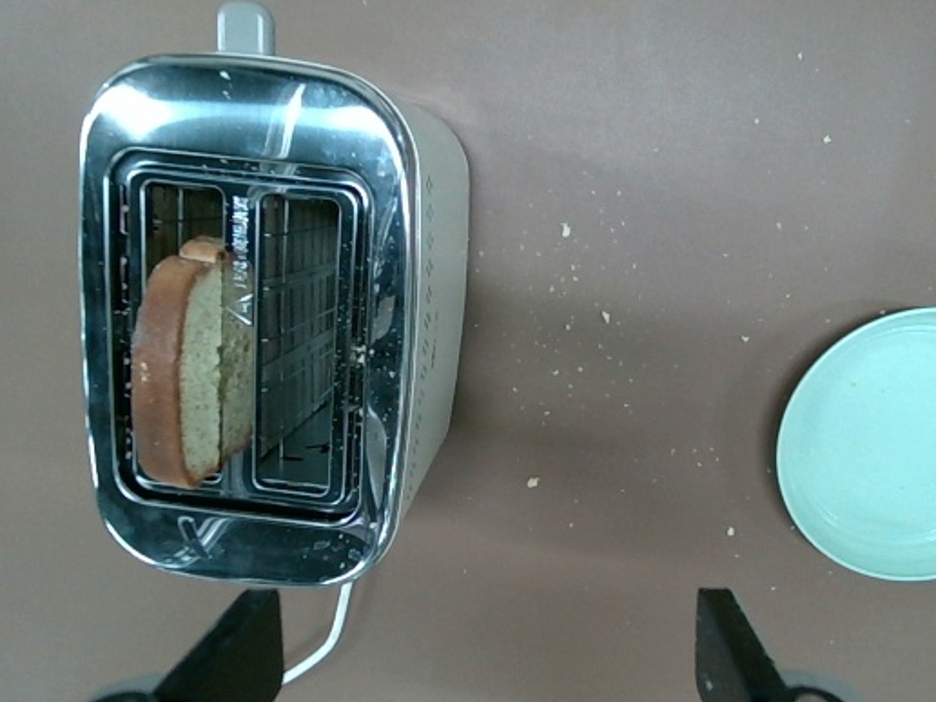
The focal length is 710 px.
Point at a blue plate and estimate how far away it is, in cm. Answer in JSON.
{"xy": [922, 456], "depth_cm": 50.0}
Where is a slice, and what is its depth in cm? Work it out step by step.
Pixel: (193, 394)
Opposite edges: (192, 240), (192, 487)
Span in pixels = 487 - 240 = 247 px
Real span ≈ 10.7 cm
Depth = focal length · real span / span in pixels = 710 · 10.7 / 247 = 30.8 cm
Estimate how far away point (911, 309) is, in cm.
48.0
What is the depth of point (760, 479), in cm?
51.2
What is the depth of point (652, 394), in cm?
50.2
